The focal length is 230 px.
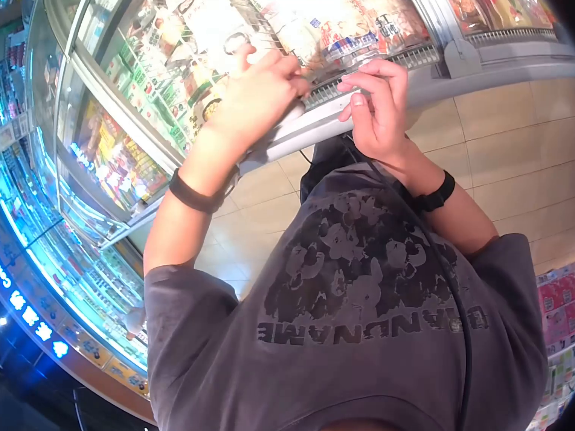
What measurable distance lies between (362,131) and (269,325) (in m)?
0.238

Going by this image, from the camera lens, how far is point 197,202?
0.272 meters

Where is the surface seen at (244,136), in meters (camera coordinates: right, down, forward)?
(-0.049, -0.094, 0.260)

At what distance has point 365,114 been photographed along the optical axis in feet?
0.769

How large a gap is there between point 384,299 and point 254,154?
34.6 cm

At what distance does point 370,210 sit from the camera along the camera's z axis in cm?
37.6

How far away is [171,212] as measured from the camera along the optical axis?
27.0cm

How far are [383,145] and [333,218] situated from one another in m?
0.134

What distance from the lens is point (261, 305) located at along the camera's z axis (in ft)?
0.789

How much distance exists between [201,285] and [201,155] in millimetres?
170

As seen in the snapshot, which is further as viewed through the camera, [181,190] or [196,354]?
[181,190]

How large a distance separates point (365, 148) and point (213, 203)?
8.17 inches

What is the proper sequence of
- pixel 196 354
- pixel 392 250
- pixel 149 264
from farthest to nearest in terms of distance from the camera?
pixel 149 264 > pixel 392 250 > pixel 196 354

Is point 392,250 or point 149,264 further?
point 149,264

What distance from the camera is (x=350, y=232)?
1.070 ft

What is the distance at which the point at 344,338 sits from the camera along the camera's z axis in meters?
0.184

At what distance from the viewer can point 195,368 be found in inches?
7.43

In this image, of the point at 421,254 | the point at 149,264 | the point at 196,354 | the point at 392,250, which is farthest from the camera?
the point at 149,264

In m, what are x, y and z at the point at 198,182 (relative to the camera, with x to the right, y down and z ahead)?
(-0.108, -0.041, 0.266)

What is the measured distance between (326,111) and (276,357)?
0.342 meters

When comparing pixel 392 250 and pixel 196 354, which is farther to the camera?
pixel 392 250

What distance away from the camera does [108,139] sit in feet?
3.425

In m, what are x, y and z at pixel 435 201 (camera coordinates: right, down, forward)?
(0.209, -0.020, 0.277)
